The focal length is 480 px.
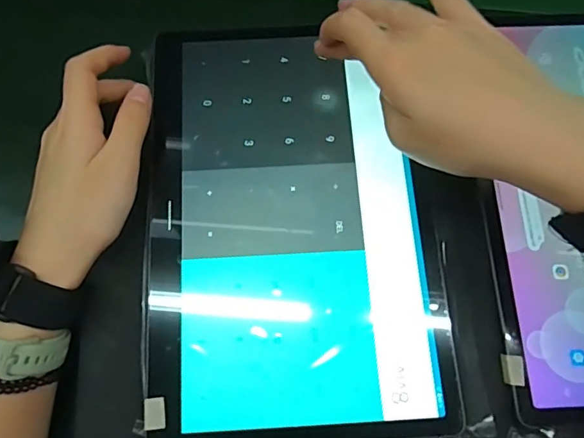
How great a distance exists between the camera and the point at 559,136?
0.659 feet

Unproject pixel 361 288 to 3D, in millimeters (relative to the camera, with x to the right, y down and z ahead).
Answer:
(39, 39, 276)

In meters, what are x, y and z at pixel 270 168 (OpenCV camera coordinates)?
(-0.013, -0.031, 0.294)

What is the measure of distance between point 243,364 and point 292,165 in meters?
0.119

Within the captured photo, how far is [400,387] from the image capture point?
0.862ft

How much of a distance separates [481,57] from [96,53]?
0.212 m

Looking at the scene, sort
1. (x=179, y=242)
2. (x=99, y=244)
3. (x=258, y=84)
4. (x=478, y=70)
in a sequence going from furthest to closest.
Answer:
(x=258, y=84), (x=179, y=242), (x=99, y=244), (x=478, y=70)

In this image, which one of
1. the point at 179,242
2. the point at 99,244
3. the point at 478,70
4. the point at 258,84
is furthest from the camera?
the point at 258,84

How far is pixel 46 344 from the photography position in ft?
0.812

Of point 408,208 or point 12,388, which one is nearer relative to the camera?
point 12,388

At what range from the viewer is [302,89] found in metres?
0.309

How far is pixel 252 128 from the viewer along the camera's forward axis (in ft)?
0.986

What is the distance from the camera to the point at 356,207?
0.288 meters

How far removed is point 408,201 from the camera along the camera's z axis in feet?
0.950

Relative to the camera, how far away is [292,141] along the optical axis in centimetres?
29.9

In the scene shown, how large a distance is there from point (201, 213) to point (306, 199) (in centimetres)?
6.3

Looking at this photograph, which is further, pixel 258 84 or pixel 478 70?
pixel 258 84

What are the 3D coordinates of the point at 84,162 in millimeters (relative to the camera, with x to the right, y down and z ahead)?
(-109, -30, 250)

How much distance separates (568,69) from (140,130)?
10.75 inches

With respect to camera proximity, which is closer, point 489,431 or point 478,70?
point 478,70

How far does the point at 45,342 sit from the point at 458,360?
219mm

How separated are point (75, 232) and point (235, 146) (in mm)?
105

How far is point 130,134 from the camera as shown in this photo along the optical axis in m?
0.266
